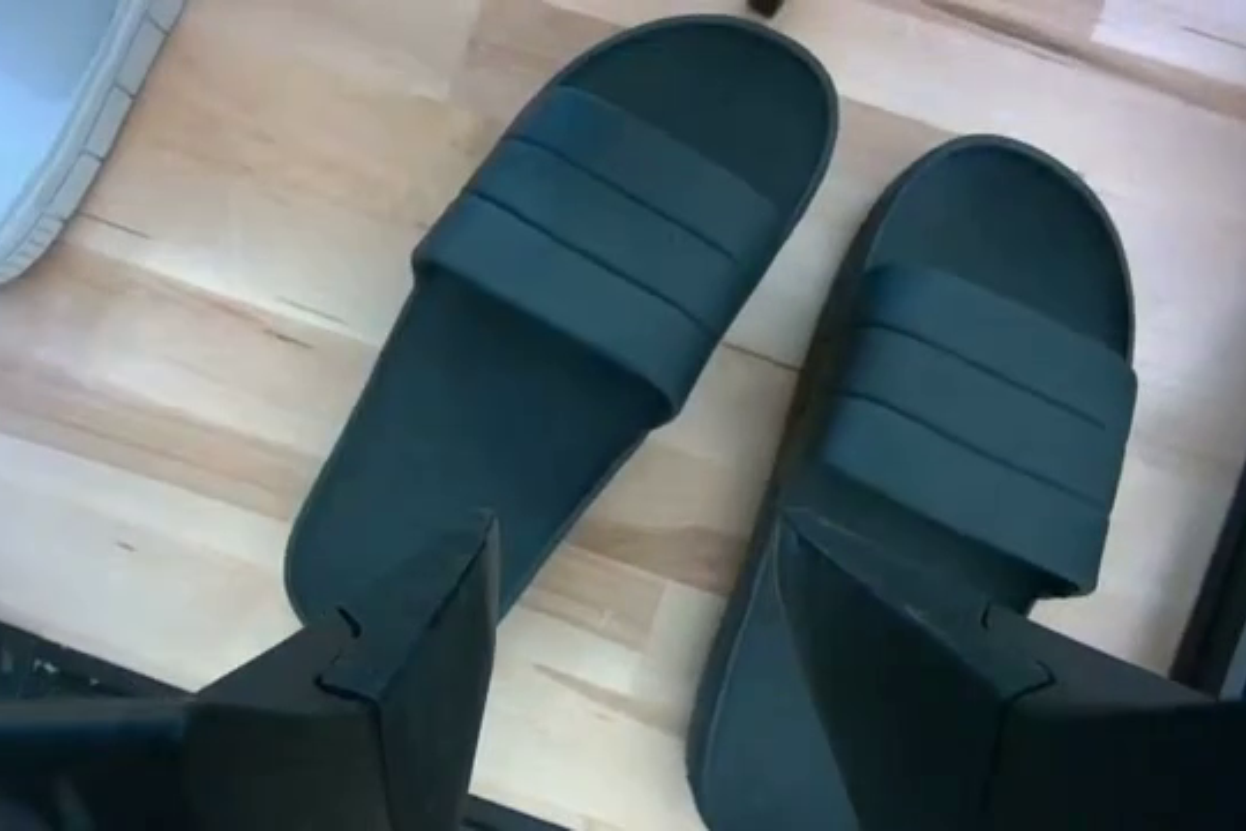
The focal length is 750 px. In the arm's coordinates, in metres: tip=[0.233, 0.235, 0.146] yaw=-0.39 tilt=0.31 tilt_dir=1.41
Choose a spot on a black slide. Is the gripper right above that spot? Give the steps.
Black slide: pixel (596, 252)
Going straight down, the gripper lands at: (648, 443)
Gap right in the picture ≈ -0.015 m
Gap up in the picture ≈ 0.058 m
Picture right, in the arm's axes = (cos(yaw), sin(yaw)) = (cos(-0.39), sin(-0.39)) = (0.925, -0.380)
Picture up, in the arm's axes = (-sin(yaw), cos(yaw)) = (0.380, 0.925)
Move = gap right × picture right + gap up × picture up = -0.015 × (0.925, -0.380) + 0.058 × (0.380, 0.925) = (0.008, 0.059) m
New position = tip + move = (0.233, 0.235) + (0.008, 0.059) = (0.241, 0.294) m
Length of the move = √(0.008² + 0.059²) = 0.060 m
Lined up (within 0.02 m)? 0.060 ≥ 0.02, so no
